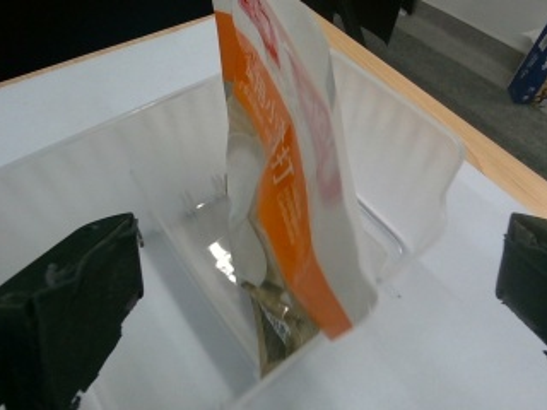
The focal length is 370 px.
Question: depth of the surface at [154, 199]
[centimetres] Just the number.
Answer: 24.4

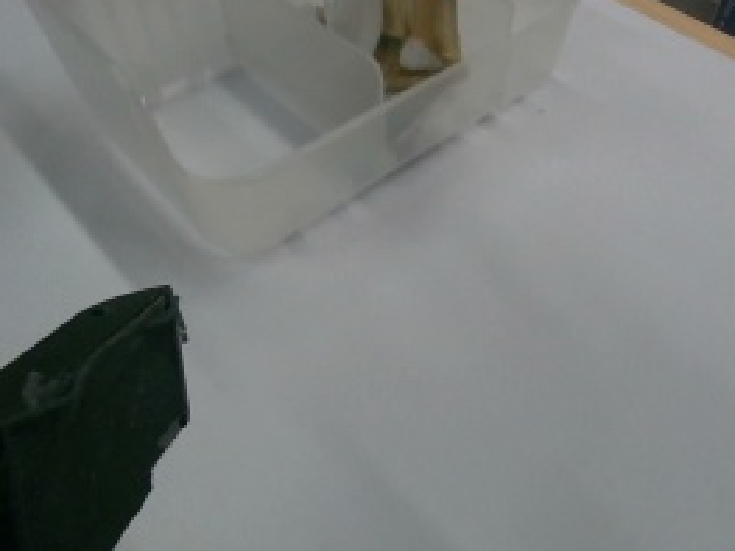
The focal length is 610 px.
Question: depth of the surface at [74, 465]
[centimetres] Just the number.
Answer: 6.6

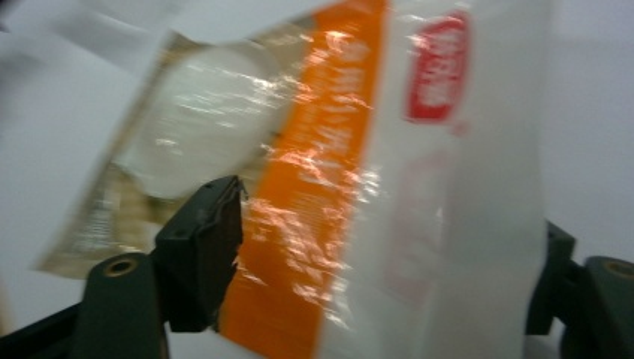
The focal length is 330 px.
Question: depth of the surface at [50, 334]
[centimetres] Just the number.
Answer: 6.0

